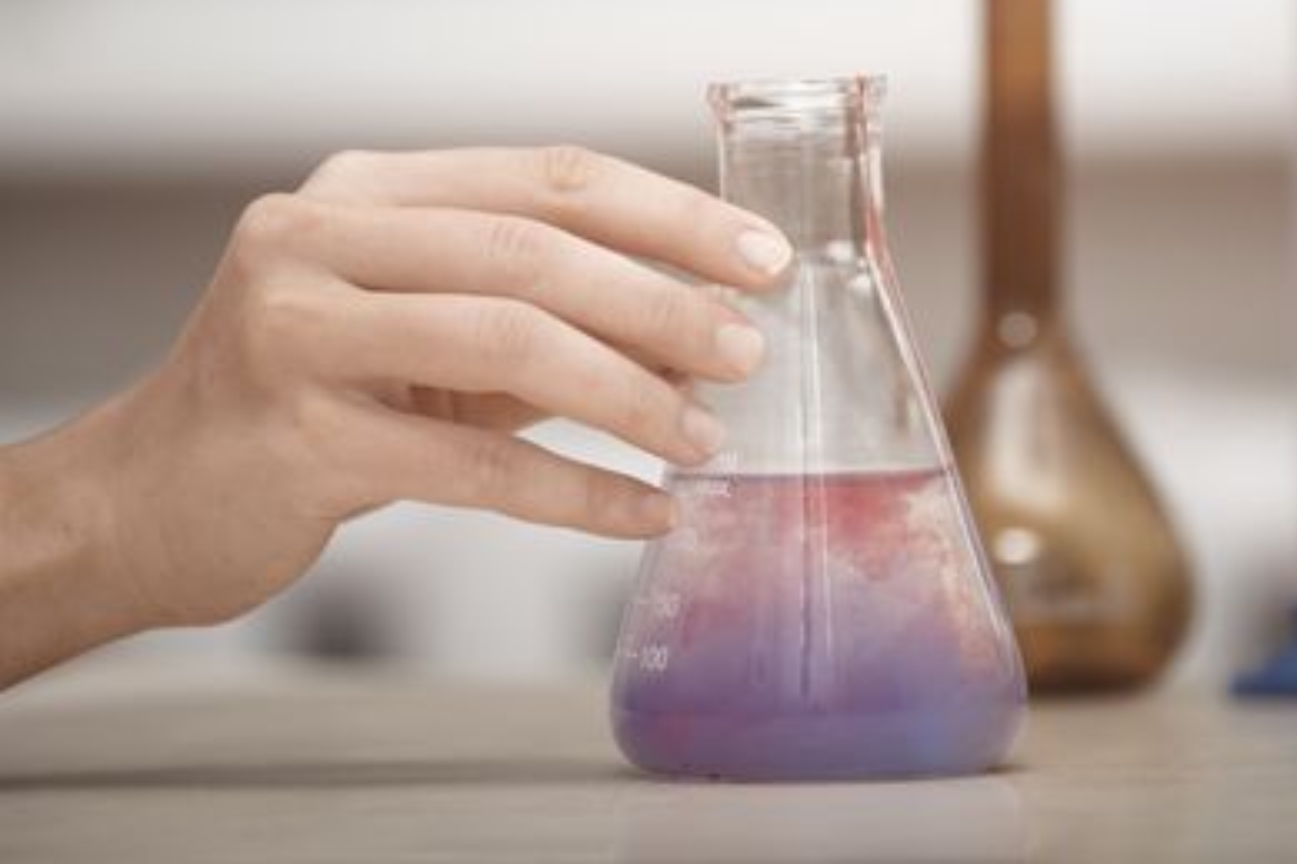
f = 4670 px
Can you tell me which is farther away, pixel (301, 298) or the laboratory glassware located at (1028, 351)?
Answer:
the laboratory glassware located at (1028, 351)
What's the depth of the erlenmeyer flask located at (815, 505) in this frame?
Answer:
94.7 cm
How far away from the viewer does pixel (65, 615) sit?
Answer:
104.5 cm
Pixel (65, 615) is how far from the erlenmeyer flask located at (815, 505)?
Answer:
19.7 cm
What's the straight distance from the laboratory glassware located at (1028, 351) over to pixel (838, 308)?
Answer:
26.2 cm
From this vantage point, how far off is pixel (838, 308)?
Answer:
96.7 cm
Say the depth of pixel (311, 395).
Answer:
97.8 cm
